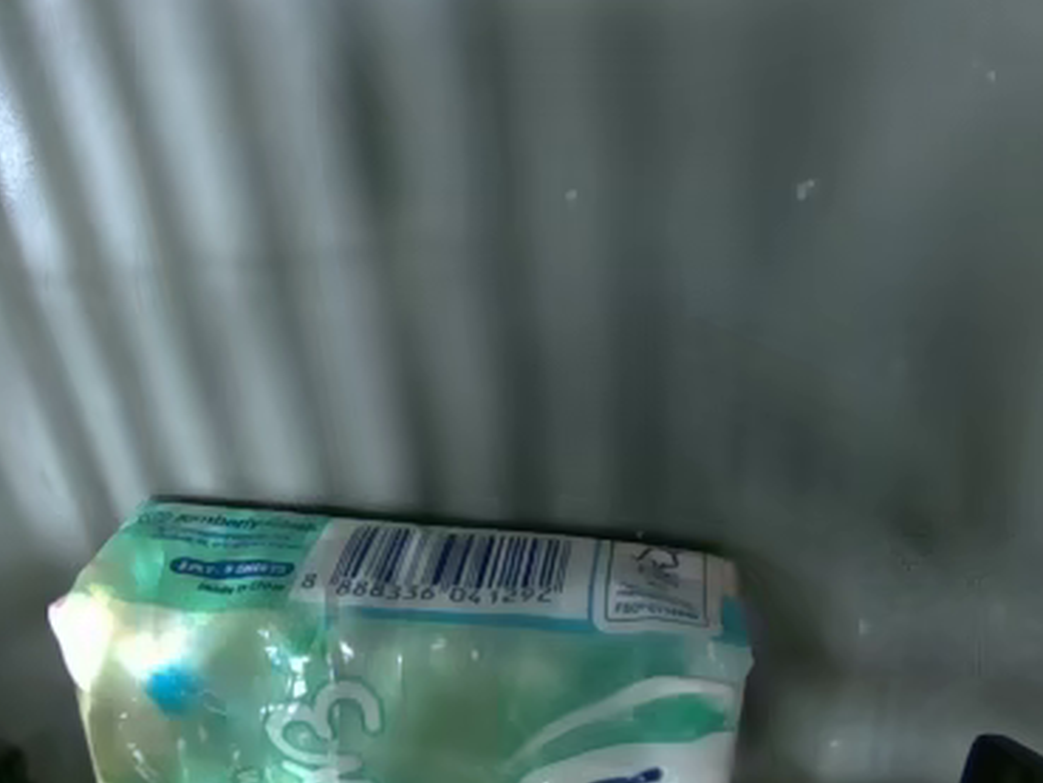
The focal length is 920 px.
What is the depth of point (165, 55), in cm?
9.3
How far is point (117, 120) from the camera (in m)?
0.096
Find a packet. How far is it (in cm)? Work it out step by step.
Pixel: (414, 705)
Edges: (83, 712), (730, 767)
Apparent span = √((730 − 83)² + (767 − 712)²) = 649 px
True span ≈ 7.2 cm
Depth = focal length × true span ÷ apparent span = 920 × 7.2 ÷ 649 = 10.2 cm
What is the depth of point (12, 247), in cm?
10.4
